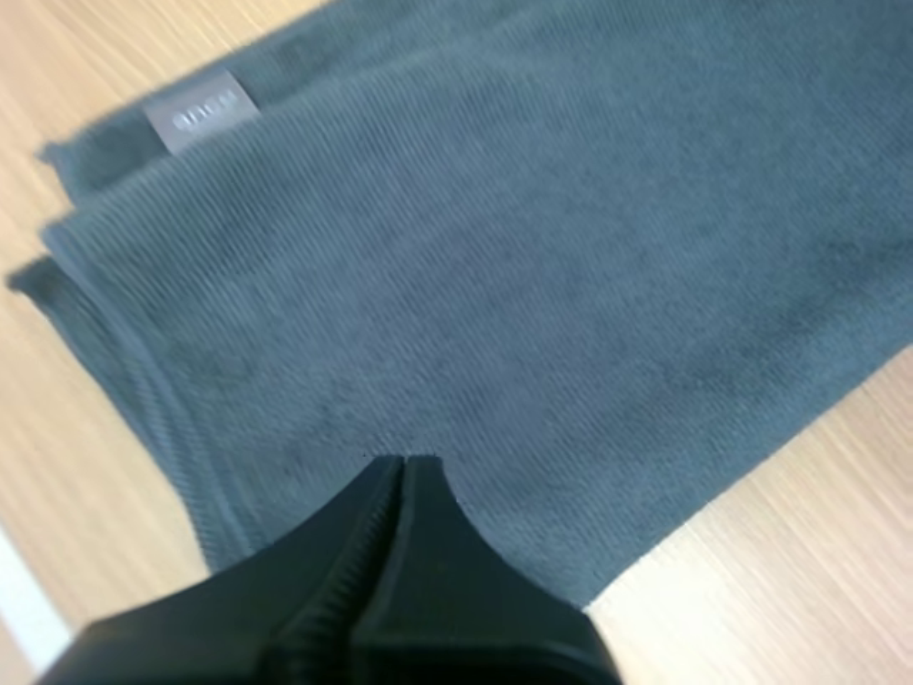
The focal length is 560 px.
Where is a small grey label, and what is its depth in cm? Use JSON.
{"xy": [204, 116], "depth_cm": 18.9}
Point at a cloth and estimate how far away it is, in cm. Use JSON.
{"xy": [542, 257], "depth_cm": 18.1}
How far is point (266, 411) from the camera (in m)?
0.17
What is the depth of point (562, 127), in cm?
18.8
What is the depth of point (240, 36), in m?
0.20
